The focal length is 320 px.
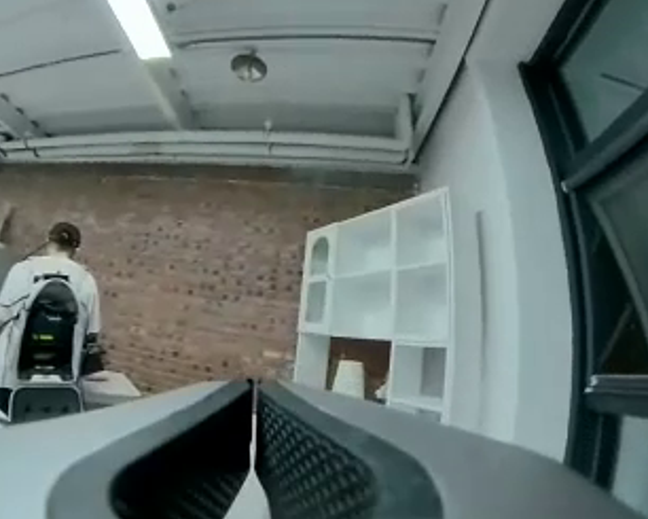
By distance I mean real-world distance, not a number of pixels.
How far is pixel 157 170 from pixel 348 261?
187.6 centimetres

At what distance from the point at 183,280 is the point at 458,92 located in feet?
7.349

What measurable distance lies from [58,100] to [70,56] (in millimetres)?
722

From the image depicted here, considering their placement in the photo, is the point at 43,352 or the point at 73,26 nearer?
the point at 43,352

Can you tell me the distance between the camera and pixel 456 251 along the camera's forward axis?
1341 mm

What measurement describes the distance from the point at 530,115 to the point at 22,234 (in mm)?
4084

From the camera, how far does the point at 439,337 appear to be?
4.229 ft

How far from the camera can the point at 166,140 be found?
216.0cm

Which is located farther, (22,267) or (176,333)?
(176,333)

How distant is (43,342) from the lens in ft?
3.466

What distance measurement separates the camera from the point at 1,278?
6.372 ft

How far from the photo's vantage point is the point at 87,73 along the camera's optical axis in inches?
72.90

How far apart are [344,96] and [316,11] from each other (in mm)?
724

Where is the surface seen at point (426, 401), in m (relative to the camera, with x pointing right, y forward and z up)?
(0.434, 1.307, -0.580)

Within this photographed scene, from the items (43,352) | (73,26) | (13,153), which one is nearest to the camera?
(43,352)

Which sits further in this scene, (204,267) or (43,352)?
(204,267)

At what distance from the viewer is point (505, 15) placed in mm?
1196

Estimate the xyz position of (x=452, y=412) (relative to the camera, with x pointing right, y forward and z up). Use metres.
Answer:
(0.491, 1.172, -0.567)

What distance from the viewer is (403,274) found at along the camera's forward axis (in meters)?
1.533

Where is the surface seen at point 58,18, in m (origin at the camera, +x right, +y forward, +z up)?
(-1.686, 1.318, 1.612)

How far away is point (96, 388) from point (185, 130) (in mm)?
1997

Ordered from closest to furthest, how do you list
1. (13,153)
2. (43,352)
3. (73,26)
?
(43,352)
(73,26)
(13,153)

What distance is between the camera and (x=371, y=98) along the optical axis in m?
2.190
